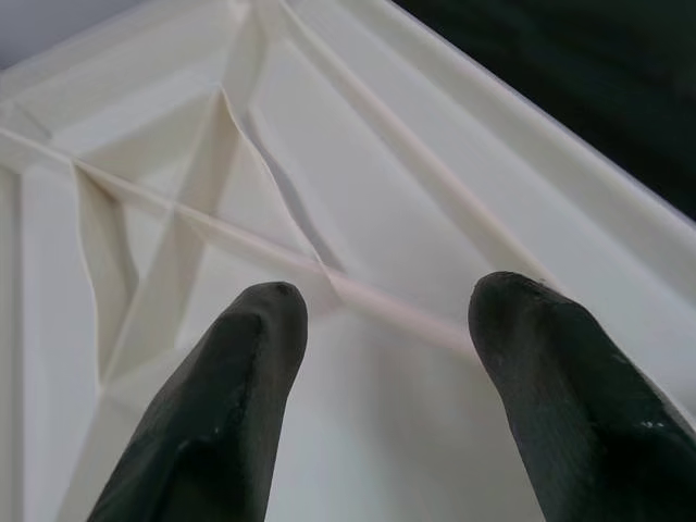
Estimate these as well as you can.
<question>camera to point (609, 393) distance pls
Use mm.</question>
<answer>About 59 mm.</answer>
<question>I want the depth gap: how far behind point (281, 335) is point (387, 131) in mm?</question>
<answer>About 146 mm.</answer>
<question>Which of point (643, 230) and point (535, 396) is the camera farther from?</question>
<answer>Point (643, 230).</answer>
<question>Need to know the nearer one: point (21, 315) or point (458, 240).</question>
<answer>Point (458, 240).</answer>
